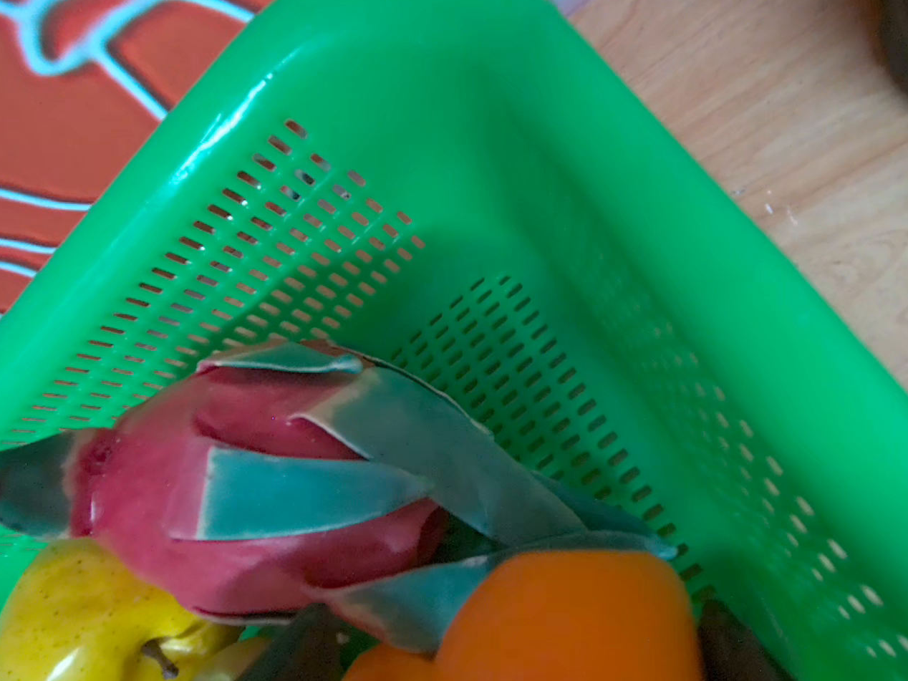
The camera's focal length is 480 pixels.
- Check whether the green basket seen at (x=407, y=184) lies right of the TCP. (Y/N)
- N.
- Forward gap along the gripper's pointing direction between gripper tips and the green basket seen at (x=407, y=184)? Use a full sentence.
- The along-axis distance from the fingertips to the green basket seen at (x=407, y=184) works out to 120 mm.
